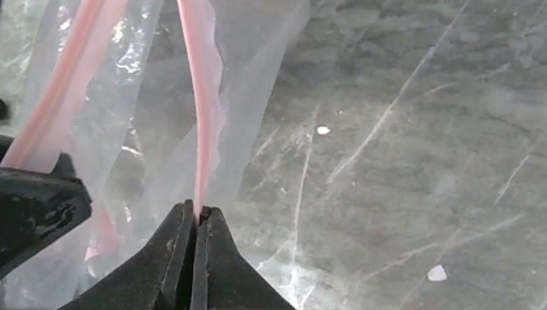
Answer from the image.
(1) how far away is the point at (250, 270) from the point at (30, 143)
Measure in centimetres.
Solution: approximately 8.4 cm
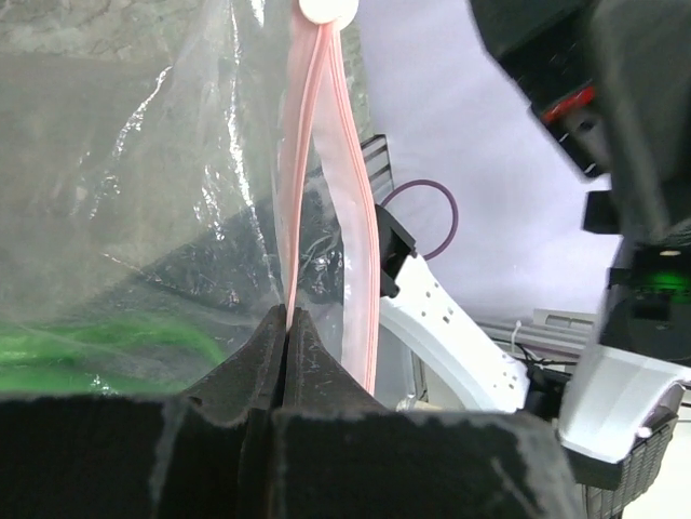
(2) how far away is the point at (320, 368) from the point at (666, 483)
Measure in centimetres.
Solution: approximately 88.6 cm
